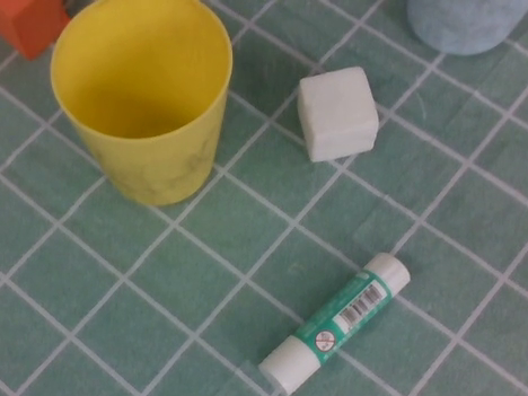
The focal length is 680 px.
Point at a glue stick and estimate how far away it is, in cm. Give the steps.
Location: (301, 354)
Edges: (272, 382), (399, 261)
Size in the image = √((399 - 272)² + (382 - 261)²) = 175 px
Actual size ≈ 8.4 cm
Depth = focal length · actual size / size in the image = 680 · 8.4 / 175 = 32.6 cm
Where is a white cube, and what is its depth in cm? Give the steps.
Location: (336, 110)
Edges: (327, 73), (348, 155)
Size in the image = √((348 - 327)² + (155 - 73)²) = 85 px
Actual size ≈ 4.4 cm
Depth = focal length · actual size / size in the image = 680 · 4.4 / 85 = 35.2 cm
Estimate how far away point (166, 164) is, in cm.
30.5
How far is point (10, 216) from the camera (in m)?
0.371
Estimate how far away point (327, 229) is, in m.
0.355
